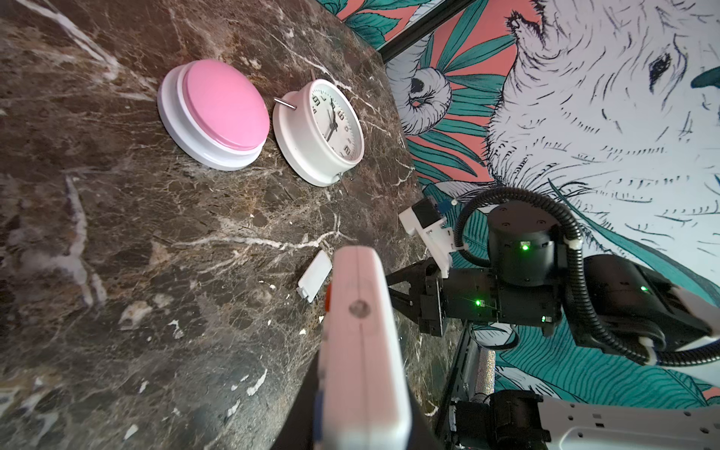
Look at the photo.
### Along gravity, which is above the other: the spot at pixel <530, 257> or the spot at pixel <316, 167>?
the spot at pixel <530, 257>

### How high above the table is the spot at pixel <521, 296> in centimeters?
18.1cm

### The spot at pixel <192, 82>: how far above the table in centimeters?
3.2cm

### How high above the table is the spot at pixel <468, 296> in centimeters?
13.0cm

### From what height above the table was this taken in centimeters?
20.5cm

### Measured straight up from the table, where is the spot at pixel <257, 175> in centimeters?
0.0cm

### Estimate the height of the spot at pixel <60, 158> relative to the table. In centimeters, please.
0.0cm

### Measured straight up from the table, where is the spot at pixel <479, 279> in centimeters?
14.4cm

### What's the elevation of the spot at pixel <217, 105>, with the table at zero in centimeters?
3.4cm

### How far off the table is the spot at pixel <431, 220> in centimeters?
11.1cm

